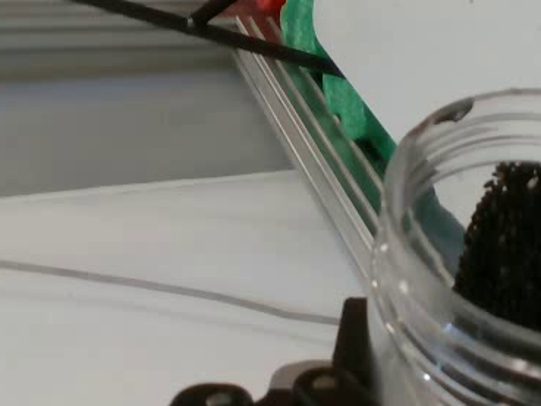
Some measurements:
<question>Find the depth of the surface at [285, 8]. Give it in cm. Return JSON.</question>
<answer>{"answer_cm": 109.5}</answer>
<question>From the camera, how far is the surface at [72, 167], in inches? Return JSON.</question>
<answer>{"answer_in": 39.4}</answer>
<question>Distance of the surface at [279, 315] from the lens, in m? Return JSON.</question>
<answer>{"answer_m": 0.862}</answer>
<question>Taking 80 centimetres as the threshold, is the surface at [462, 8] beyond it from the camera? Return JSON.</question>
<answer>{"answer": false}</answer>
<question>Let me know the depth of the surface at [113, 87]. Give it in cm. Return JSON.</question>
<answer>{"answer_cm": 113.5}</answer>
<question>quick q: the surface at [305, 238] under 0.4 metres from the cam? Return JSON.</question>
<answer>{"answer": false}</answer>
